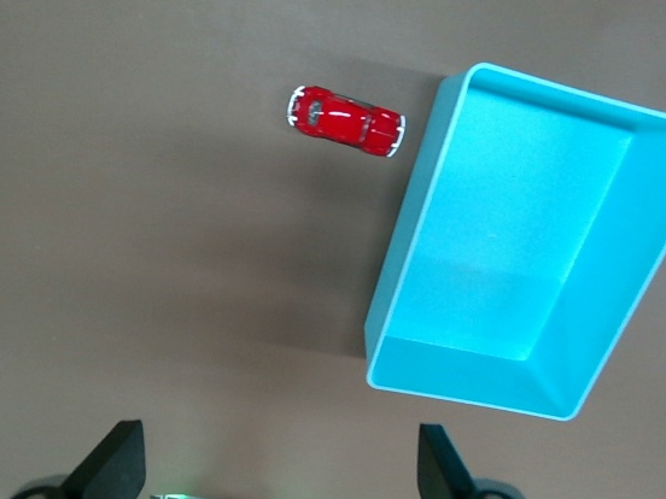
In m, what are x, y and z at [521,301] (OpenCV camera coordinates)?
(0.229, 0.064, 0.571)

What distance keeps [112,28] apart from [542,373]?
599 millimetres

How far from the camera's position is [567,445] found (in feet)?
2.163

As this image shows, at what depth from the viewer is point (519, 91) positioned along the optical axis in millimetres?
445

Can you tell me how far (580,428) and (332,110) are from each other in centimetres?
55.4

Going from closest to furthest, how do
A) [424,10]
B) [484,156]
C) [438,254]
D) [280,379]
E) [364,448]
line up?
[424,10] < [484,156] < [438,254] < [280,379] < [364,448]

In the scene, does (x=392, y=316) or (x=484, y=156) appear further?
(x=392, y=316)

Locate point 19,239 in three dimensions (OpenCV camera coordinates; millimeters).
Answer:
(-345, -11, 500)

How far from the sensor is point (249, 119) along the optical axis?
1.563 ft

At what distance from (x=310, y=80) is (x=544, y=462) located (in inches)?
24.03

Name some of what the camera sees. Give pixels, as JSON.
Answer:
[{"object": "rectangular turquoise-blue plastic bin", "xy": [410, 275]}]

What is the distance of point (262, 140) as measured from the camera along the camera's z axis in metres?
0.485

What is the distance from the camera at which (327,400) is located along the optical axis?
1.980 feet

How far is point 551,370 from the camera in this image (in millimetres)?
553

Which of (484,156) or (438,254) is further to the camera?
(438,254)

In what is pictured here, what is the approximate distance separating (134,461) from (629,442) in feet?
2.444

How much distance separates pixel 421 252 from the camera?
1.770 feet

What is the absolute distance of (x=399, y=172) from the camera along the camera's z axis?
1.664 ft
